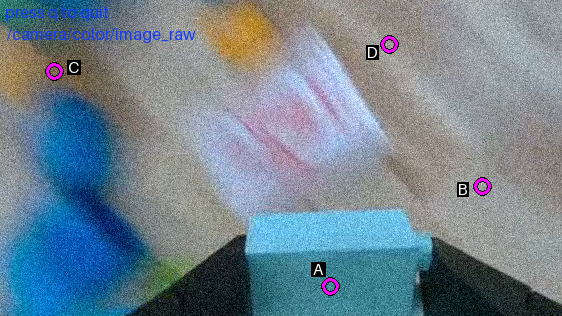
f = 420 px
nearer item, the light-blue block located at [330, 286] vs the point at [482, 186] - The light-blue block located at [330, 286].
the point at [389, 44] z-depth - 0.230 m.
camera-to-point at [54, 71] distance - 0.303 m.
